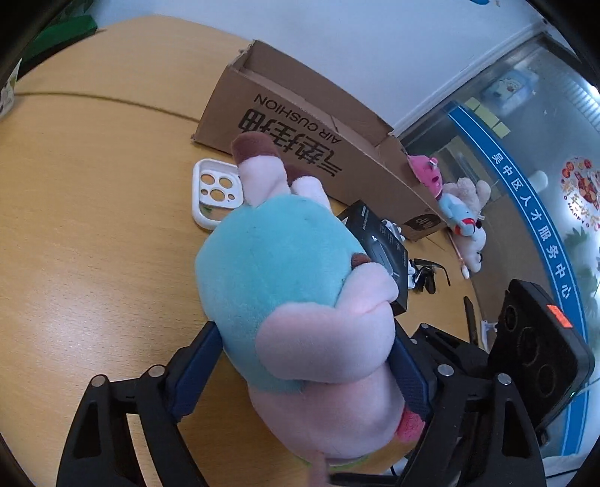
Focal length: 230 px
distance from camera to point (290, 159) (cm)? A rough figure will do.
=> 23 cm
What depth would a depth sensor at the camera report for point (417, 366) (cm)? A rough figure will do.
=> 7 cm
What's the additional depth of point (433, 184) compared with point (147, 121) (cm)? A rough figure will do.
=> 43 cm
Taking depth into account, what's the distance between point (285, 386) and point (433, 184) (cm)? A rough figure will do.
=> 71 cm
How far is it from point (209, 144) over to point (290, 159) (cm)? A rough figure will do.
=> 9 cm
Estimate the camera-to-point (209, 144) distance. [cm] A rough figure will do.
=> 20 cm
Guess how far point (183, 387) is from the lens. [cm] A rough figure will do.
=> 6 cm
